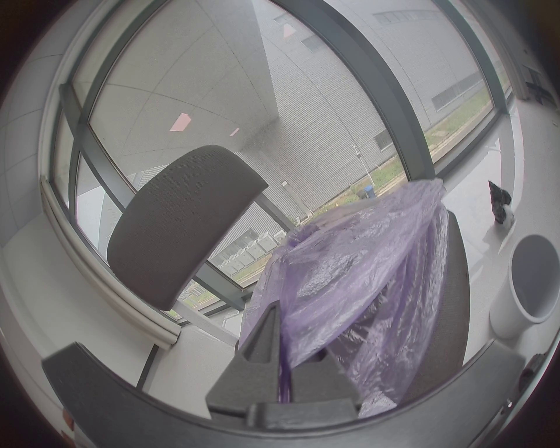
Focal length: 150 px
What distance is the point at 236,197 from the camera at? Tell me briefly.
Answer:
From the lens, the point at 236,197 is about 353 millimeters away.
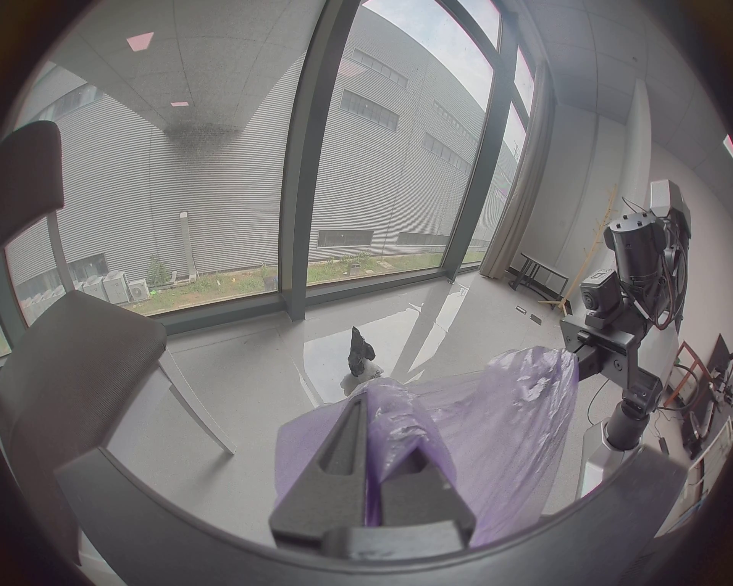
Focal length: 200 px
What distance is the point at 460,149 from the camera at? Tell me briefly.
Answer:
From the lens, the point at 460,149 is about 1137 millimeters away.
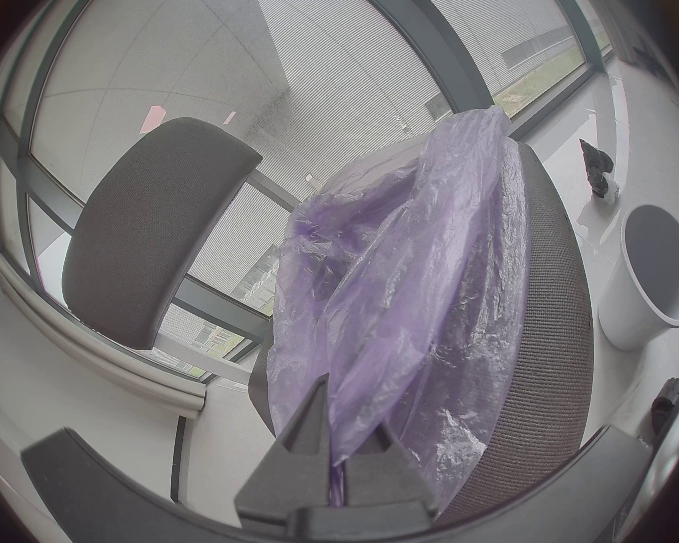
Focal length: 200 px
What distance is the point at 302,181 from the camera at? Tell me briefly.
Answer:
From the lens, the point at 302,181 is about 716 millimeters away.
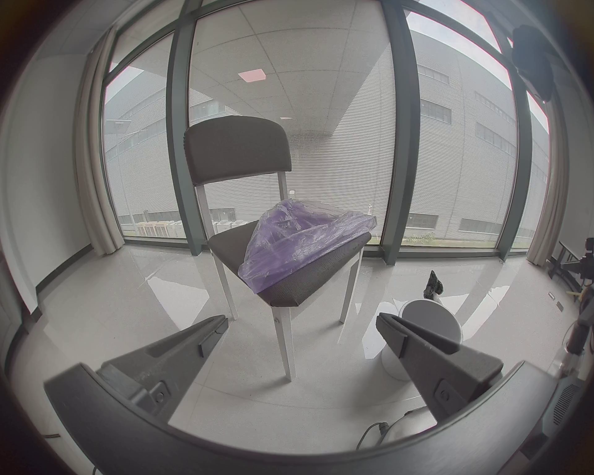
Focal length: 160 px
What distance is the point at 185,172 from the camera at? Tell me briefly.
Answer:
From the lens, the point at 185,172 is about 960 millimeters away.
